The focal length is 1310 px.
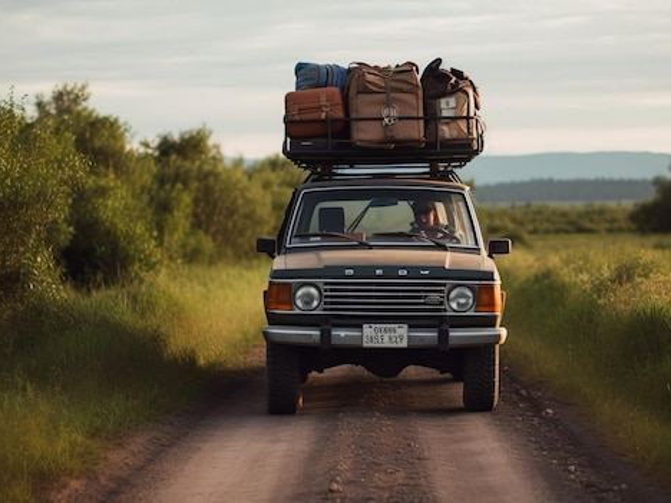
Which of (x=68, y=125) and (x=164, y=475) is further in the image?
(x=68, y=125)

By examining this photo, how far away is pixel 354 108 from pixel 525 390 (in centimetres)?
319

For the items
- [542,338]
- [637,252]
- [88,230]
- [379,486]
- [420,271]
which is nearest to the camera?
[379,486]

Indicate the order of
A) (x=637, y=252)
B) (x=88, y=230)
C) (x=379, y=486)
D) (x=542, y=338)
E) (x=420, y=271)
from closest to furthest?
1. (x=379, y=486)
2. (x=420, y=271)
3. (x=542, y=338)
4. (x=637, y=252)
5. (x=88, y=230)

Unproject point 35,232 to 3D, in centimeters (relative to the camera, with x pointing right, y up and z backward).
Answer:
(-370, 23, -1624)

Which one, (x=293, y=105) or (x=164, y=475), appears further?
(x=293, y=105)

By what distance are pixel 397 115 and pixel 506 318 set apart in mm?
8231

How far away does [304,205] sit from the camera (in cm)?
1199

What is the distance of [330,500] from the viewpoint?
296 inches

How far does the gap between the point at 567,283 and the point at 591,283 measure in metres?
1.66

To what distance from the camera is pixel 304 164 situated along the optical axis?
1282cm

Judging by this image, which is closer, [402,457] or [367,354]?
[402,457]

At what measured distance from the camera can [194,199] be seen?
3911 centimetres

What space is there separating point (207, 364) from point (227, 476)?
5.90 m

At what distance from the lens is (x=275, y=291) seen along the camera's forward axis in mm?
10816

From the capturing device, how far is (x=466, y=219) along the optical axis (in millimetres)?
11954

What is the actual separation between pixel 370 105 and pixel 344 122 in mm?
340

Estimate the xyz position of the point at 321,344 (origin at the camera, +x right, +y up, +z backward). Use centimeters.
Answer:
(-11, -75, -1054)

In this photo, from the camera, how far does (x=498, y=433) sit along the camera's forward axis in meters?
9.99

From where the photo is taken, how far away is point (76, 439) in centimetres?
910

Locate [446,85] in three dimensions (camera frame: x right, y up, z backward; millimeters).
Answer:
(1022, 1531, -12022)

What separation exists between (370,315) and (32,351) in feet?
16.4

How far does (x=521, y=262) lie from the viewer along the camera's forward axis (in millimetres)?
33281
